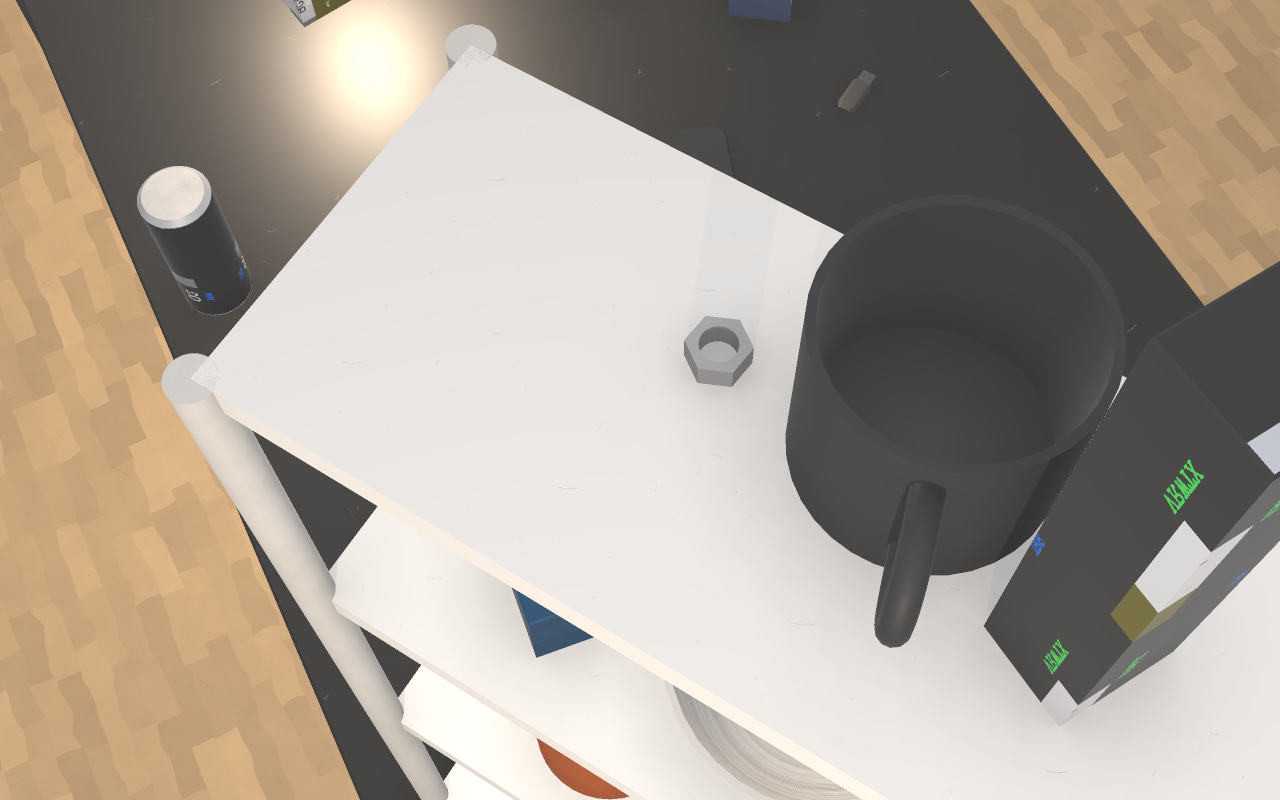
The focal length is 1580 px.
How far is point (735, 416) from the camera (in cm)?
50.1
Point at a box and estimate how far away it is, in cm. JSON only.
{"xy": [1155, 507], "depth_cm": 34.0}
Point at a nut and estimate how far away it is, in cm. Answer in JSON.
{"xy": [719, 333], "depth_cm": 50.8}
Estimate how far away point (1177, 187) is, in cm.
204.0
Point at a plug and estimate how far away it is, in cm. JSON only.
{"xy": [856, 92], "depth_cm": 131.7}
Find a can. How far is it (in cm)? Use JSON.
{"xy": [195, 239], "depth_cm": 114.1}
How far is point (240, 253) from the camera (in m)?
1.215
